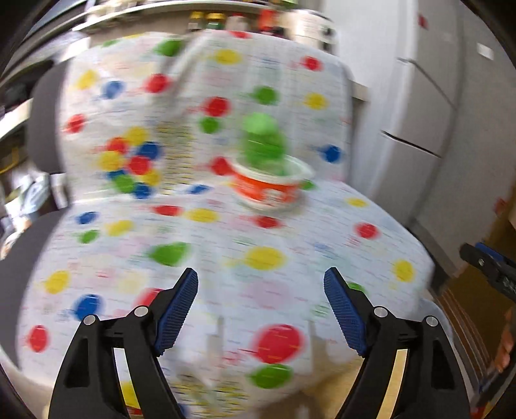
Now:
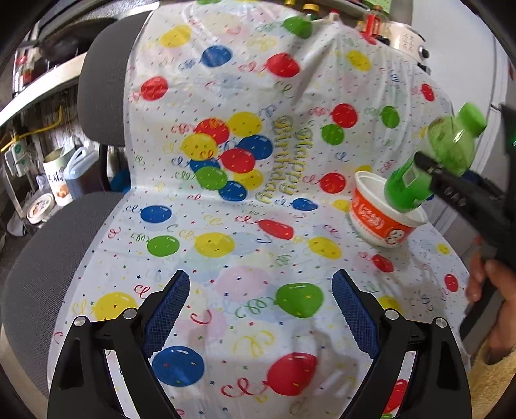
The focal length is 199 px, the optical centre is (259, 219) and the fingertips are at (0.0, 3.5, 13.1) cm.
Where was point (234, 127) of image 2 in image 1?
[131, 140]
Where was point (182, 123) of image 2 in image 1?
[97, 145]
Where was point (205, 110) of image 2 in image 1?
[110, 132]
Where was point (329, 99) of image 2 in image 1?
[200, 97]
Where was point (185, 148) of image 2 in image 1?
[102, 164]
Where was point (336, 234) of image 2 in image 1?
[219, 205]
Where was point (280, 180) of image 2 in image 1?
[175, 174]
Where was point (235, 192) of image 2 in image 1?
[142, 191]
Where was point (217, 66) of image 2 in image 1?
[114, 97]
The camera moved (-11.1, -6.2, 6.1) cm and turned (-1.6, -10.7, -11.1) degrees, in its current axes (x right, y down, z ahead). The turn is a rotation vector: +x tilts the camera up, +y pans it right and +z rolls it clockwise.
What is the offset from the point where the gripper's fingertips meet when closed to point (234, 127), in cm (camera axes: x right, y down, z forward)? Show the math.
In image 1: (131, 140)
Lens distortion: too large to triangulate
Estimated depth ≈ 25.8 cm
Right of the camera ≈ -3.6 cm
Down from the camera ≈ -13.0 cm
From the fingertips = (right, down, depth) - fingertips = (-3.6, -13.0, 25.8) - (0.0, 3.5, 13.1) = (-3.6, -16.5, 12.7) cm
Is that point where the fingertips would close? no
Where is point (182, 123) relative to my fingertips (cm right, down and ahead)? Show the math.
In image 1: (97, 145)
Lens distortion: too large to triangulate
Estimated depth ≈ 25.2 cm
Right of the camera ≈ -11.3 cm
Down from the camera ≈ -14.1 cm
From the fingertips = (right, down, depth) - fingertips = (-11.3, -14.1, 25.2) - (0.0, 3.5, 13.1) = (-11.3, -17.6, 12.1) cm
Is that point where the fingertips would close? no
